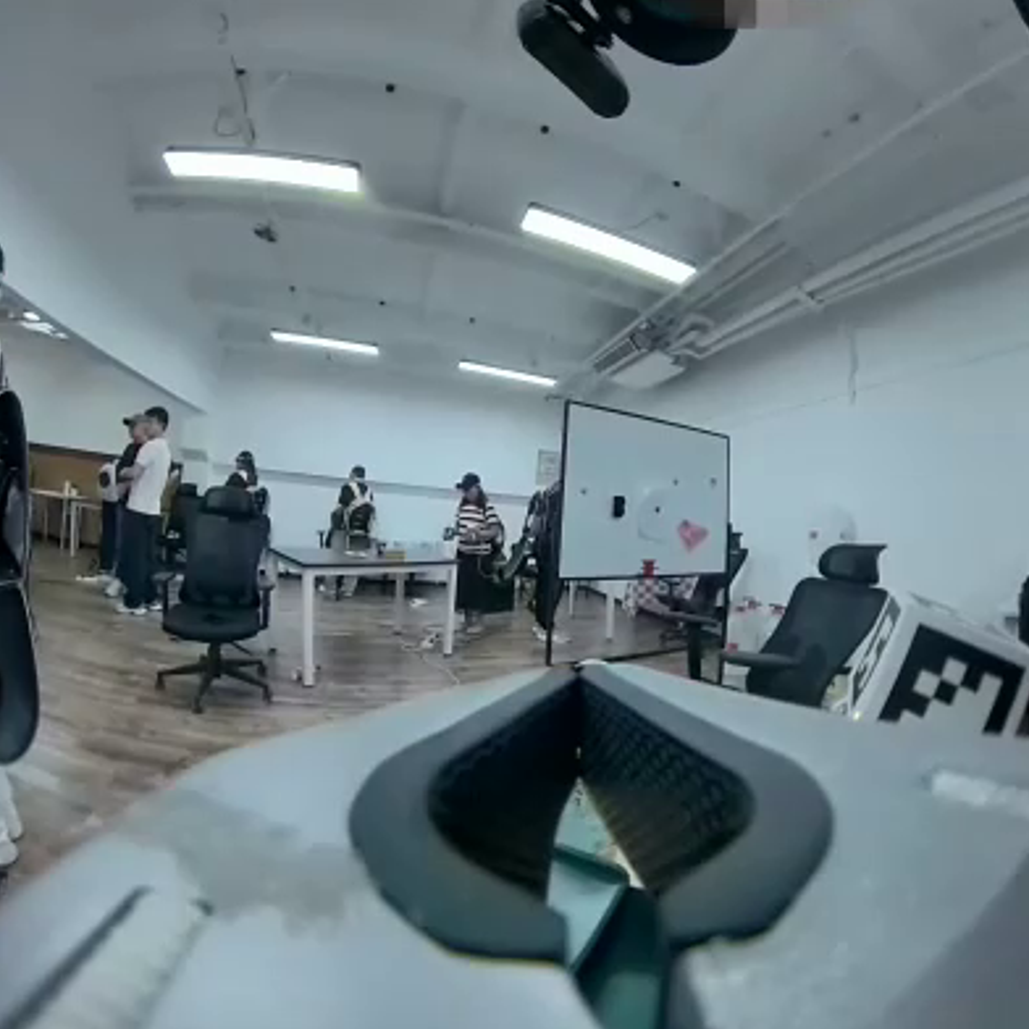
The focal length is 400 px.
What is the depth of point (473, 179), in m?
2.544
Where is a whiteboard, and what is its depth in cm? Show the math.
Position in the image: (639, 500)
Edge pixels: (639, 572), (649, 417)
Span in the image = √((649 − 639)² + (572 − 417)²) = 155 px
Actual span ≈ 83.7 cm
Depth = focal length × actual span ÷ span in the image = 400 × 83.7 ÷ 155 = 216.0 cm
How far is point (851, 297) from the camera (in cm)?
254.9
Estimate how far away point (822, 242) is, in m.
2.589
